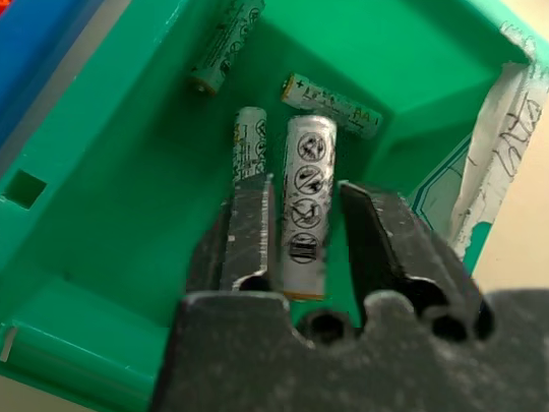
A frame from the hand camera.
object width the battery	1.5 cm
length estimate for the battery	5.6 cm
